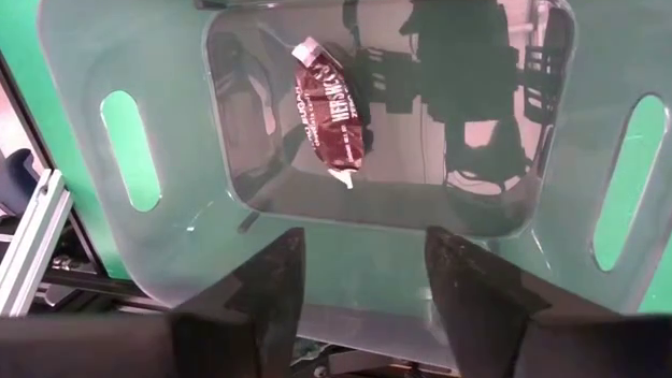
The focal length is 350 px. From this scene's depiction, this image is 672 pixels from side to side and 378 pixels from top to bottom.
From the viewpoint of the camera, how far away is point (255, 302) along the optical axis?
2.44 inches

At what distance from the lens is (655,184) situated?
0.090 meters

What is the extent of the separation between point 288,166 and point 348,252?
0.061 metres

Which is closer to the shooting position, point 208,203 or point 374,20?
point 374,20

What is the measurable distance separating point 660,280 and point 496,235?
0.256 feet

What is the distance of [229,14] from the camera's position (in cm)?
17.8

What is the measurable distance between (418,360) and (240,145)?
14.9 cm

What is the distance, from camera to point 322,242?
0.665ft

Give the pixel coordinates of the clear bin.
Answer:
[153, 242]

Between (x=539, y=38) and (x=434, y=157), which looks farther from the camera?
(x=434, y=157)

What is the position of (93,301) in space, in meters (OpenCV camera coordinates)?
(-0.207, 0.096, 0.295)

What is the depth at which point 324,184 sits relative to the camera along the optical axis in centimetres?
20.3

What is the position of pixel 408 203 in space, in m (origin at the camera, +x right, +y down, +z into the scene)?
(0.040, 0.008, 0.193)

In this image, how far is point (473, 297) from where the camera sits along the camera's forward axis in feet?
0.251

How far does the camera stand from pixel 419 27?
0.507 feet

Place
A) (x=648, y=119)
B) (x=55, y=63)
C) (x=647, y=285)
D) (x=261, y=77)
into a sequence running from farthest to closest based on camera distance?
(x=261, y=77)
(x=648, y=119)
(x=55, y=63)
(x=647, y=285)

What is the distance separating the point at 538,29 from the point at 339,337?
0.150 m

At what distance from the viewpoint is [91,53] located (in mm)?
131
